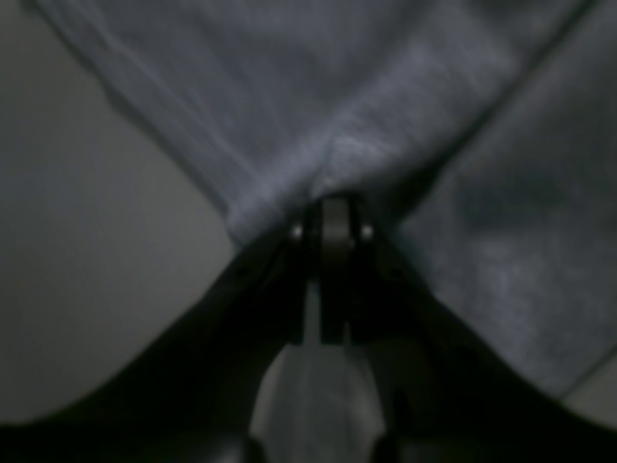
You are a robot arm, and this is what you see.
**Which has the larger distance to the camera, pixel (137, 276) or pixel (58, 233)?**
pixel (58, 233)

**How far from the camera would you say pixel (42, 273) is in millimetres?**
280 mm

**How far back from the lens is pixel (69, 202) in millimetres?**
256 mm

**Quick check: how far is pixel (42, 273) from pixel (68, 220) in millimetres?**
58 mm

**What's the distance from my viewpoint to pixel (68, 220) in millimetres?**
258 mm

